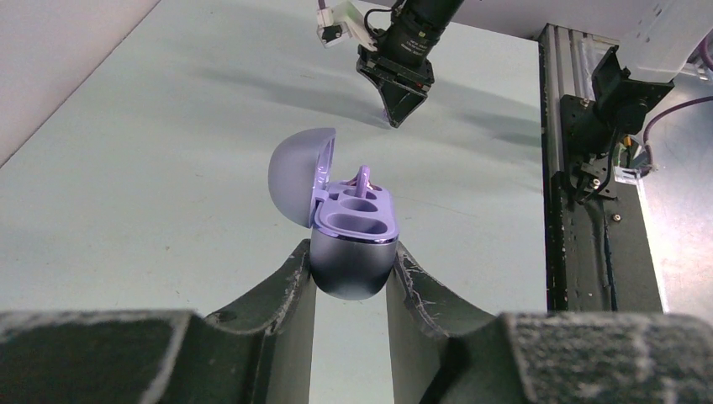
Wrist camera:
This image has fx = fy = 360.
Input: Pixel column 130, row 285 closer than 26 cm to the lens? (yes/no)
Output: No.
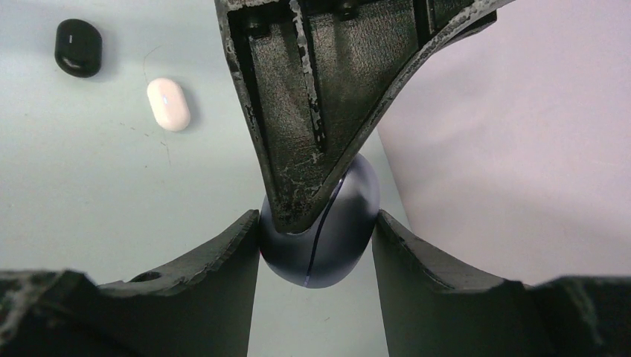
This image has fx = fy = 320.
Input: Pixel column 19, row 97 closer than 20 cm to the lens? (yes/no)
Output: No.
